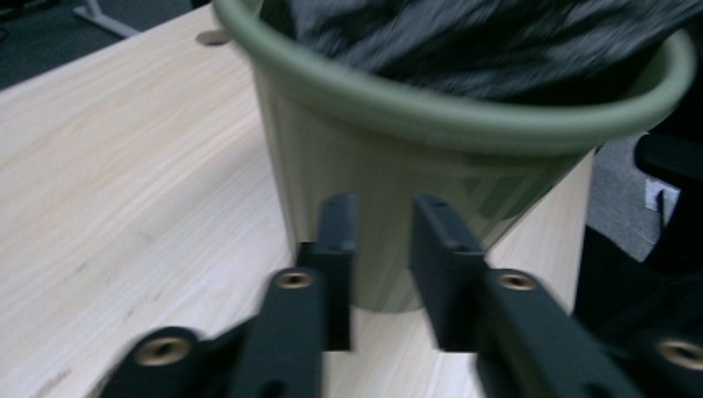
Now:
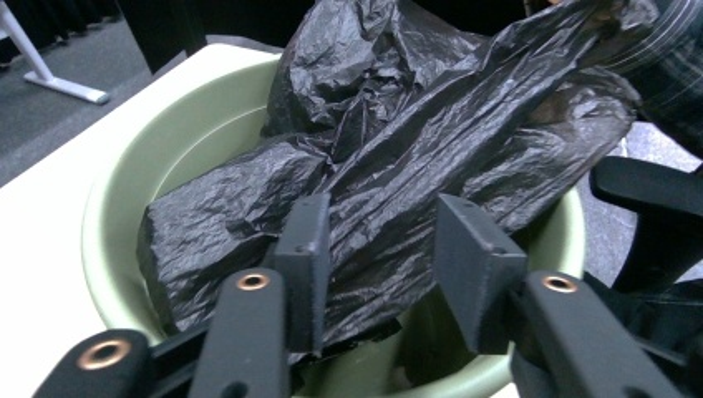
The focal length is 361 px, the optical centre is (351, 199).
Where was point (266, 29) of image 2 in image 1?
out of view
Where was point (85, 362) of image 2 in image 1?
on the gripper
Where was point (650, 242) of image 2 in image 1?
[689, 224]
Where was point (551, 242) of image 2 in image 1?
[650, 81]
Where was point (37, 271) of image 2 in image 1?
[95, 134]
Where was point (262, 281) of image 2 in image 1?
on the gripper
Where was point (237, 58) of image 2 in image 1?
out of view
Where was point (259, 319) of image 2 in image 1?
on the gripper
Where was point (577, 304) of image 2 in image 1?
on the gripper
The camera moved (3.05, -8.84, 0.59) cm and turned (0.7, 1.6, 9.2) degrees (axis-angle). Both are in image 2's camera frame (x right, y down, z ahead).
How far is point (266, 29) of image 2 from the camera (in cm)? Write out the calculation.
Same point in image 1: out of view, so can't triangulate
Estimated depth: about 164.0 cm
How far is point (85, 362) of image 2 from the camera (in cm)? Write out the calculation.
Same point in image 1: it moves with the camera, so can't triangulate
Estimated depth: about 5.3 cm
